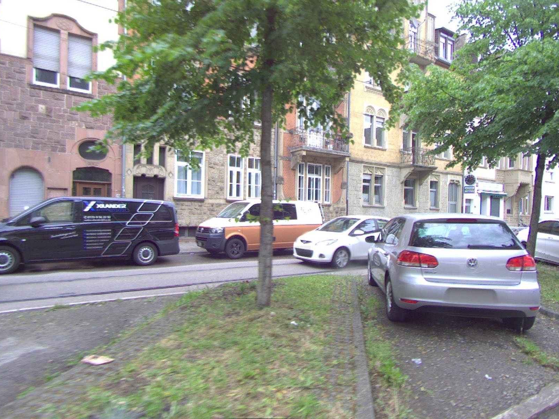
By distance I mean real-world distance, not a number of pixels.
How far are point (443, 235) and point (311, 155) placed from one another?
47.2 ft

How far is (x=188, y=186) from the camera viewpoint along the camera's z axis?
14892 mm

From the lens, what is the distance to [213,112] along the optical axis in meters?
3.68

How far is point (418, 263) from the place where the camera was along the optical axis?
14.6 ft

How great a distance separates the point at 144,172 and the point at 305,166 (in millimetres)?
8158

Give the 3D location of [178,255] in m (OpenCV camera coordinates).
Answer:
(-3.22, 1.40, 10.70)

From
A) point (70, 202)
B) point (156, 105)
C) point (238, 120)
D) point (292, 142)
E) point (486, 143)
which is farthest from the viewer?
point (292, 142)

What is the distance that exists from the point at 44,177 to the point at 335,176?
13753 millimetres

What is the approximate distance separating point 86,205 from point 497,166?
103 ft

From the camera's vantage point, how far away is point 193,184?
15.5m

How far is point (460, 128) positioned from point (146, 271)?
29.1ft

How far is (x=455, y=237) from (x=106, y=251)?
805 cm

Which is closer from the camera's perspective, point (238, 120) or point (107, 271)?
point (238, 120)

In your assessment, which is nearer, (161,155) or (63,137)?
(63,137)

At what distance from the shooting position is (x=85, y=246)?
27.9 ft

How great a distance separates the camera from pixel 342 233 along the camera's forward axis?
999 centimetres

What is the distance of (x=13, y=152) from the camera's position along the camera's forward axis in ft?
37.3

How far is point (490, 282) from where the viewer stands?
4.17m

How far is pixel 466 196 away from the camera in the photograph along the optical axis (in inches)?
1086

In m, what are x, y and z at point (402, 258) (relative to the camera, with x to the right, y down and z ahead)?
(1.57, 0.60, 4.51)

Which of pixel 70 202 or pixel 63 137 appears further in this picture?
pixel 63 137

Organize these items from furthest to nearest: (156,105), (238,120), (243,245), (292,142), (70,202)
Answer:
(292,142) > (243,245) > (70,202) > (238,120) > (156,105)

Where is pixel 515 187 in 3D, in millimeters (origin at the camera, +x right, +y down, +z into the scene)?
(20396, -1832, 30852)
